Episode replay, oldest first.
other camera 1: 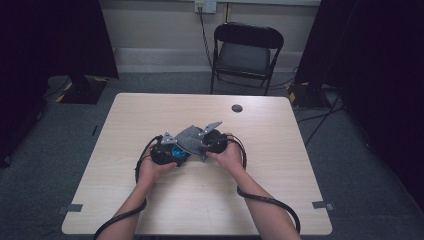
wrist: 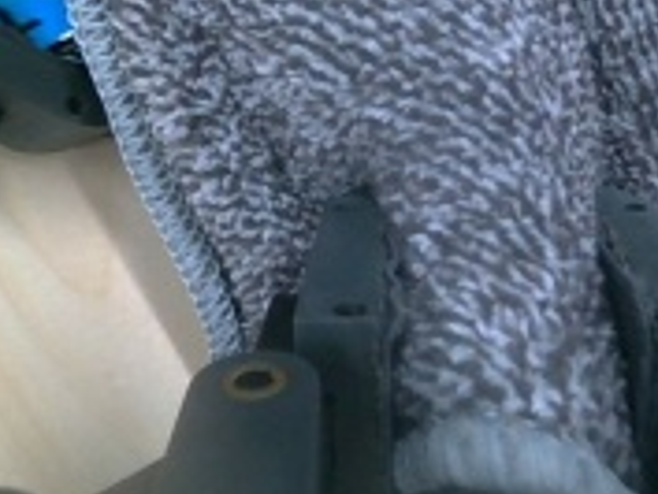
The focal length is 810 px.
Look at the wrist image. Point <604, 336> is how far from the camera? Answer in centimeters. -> Approximately 7.9 cm.
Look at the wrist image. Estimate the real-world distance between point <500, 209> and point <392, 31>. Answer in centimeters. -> approx 2.3 cm
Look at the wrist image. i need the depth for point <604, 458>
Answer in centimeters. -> I'd say 7.4 cm.
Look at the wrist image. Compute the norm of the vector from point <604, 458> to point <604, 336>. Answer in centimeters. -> Close to 1.2 cm.
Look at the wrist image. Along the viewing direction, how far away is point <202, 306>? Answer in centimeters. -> The depth is 10.0 cm.
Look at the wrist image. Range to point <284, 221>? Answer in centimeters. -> I'd estimate 9.3 cm.
